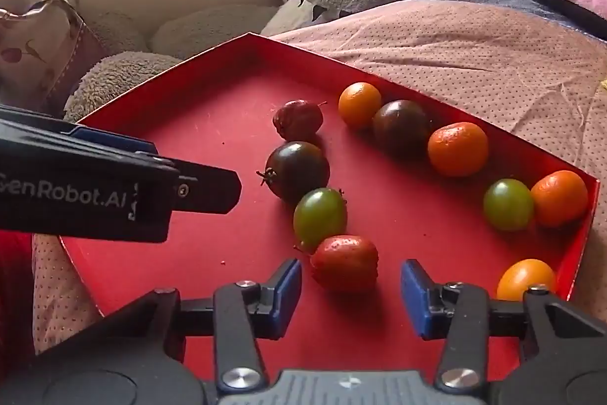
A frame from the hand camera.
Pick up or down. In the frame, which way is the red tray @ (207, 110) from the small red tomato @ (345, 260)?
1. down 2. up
2. up
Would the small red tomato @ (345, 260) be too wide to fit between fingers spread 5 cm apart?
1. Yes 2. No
2. No
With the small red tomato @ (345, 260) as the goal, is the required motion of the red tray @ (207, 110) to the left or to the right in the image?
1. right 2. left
1. right
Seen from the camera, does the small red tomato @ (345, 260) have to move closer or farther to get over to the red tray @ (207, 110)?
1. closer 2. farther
2. farther
